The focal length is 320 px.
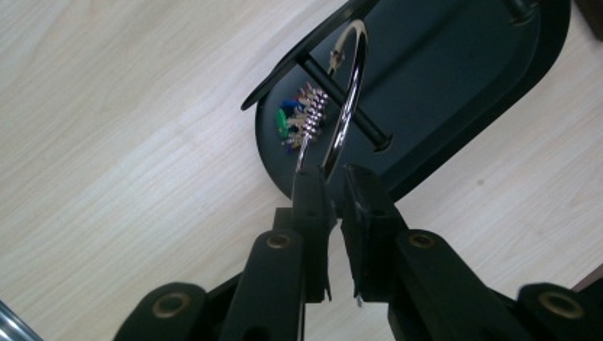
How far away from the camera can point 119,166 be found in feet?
0.899

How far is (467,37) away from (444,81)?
0.147 ft

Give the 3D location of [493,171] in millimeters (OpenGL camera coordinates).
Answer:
(184, -1, -299)

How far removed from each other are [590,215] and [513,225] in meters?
0.080

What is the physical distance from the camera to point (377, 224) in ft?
0.256

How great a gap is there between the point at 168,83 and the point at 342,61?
0.151 meters

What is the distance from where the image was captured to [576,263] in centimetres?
31.3

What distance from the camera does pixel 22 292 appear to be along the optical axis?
280mm

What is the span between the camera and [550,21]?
0.276 metres

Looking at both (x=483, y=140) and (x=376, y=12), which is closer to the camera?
(x=376, y=12)

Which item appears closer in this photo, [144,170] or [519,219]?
[144,170]

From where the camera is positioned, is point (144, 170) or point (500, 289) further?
point (500, 289)

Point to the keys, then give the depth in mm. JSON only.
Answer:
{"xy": [300, 118], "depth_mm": 273}

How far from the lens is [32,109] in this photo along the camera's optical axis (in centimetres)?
26.3

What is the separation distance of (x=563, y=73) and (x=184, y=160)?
1.181 ft

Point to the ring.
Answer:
[351, 84]

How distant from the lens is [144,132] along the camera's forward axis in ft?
0.894

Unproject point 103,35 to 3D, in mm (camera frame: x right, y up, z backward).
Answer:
(-165, 112, -261)

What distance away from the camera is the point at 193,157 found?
0.278 metres
